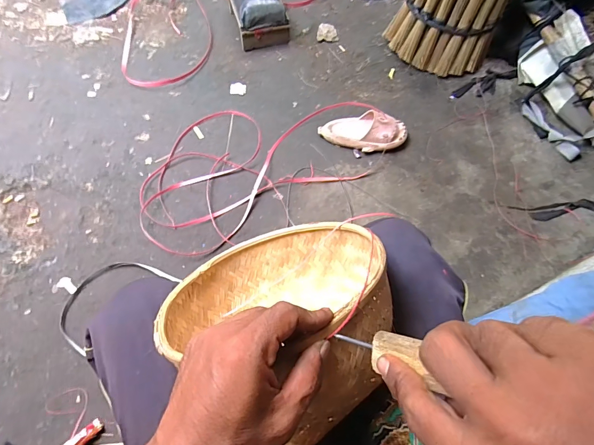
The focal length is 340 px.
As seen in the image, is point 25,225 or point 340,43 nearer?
point 25,225

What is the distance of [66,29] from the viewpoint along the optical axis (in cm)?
123.3

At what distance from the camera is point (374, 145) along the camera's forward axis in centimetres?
103.1

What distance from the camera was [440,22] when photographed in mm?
1026

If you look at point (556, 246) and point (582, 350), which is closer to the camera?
point (582, 350)

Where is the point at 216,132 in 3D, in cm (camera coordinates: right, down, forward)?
(-25.1, -28.2, 106.7)

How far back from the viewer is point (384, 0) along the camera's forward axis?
1294 mm

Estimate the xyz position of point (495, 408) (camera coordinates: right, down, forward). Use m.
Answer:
(0.080, 0.075, 0.136)

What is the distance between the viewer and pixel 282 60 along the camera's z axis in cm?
119.0

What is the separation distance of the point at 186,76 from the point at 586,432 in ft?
4.210

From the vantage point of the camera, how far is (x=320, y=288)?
52.4 centimetres

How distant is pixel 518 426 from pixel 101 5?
1696mm

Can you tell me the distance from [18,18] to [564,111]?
186.2 centimetres

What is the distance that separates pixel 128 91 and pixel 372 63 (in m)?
0.835

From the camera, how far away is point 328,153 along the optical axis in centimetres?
104.8

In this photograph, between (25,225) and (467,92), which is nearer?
(25,225)

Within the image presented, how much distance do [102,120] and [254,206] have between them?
1.850 ft

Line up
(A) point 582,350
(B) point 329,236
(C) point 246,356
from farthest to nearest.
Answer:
(B) point 329,236, (C) point 246,356, (A) point 582,350

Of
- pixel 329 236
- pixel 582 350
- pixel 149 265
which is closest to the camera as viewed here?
pixel 582 350

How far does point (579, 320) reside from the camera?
0.622m

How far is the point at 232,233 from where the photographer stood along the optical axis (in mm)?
929

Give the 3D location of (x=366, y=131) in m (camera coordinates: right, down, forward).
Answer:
(0.210, -0.274, 1.023)

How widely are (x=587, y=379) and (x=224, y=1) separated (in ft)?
4.855
